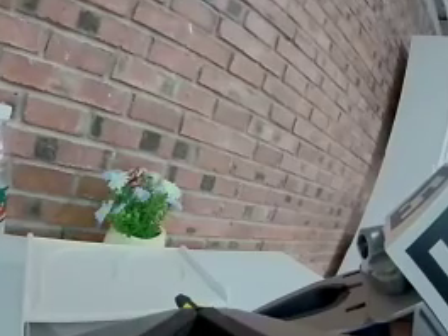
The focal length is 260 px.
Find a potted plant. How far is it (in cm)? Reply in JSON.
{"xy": [143, 199], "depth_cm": 41.9}
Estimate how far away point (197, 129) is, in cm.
57.3
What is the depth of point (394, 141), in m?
1.035
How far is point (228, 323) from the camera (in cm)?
9.1
